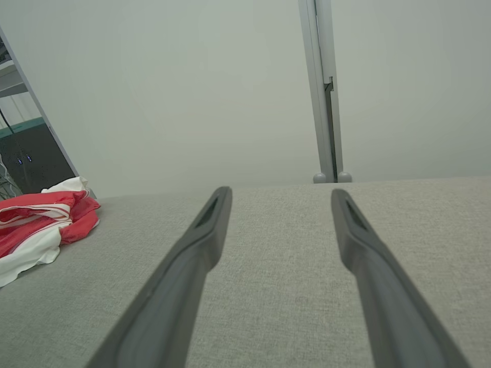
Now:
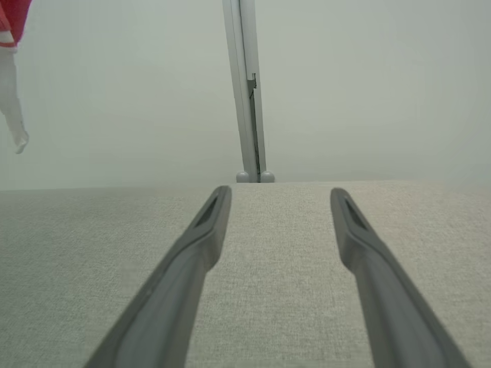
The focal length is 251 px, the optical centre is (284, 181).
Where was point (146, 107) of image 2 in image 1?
[231, 117]
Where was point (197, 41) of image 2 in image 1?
[276, 52]
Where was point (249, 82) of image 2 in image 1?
[325, 85]
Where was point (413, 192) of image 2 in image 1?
out of view
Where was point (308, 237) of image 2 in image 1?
[417, 234]
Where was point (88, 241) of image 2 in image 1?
hidden
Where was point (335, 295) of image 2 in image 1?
[459, 291]
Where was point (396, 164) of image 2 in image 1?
[489, 158]
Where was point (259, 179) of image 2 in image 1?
[336, 180]
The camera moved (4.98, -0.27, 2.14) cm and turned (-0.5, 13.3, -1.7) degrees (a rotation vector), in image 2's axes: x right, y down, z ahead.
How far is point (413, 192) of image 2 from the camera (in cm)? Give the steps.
Match in image 1: out of view, so can't triangulate
Depth by eye ≈ 36.9 cm
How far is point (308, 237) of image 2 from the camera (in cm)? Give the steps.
Match in image 1: (417, 234)
Lens distortion: small
Corrected for the turn = (417, 234) rotated by (0.5, -13.3, 1.7) degrees = (348, 230)
Disparity in x = 348 − 308 = 40 px
Pixels from centre = 348 − 284 = 64 px
Depth = (focal length × move right − pixels from centre × move ahead) / disparity = (251 × 4.98 − 64 × 2.14) / 40 = (1249.98 − 136.96) / 40 = 1113.02 / 40 = 27.8 cm
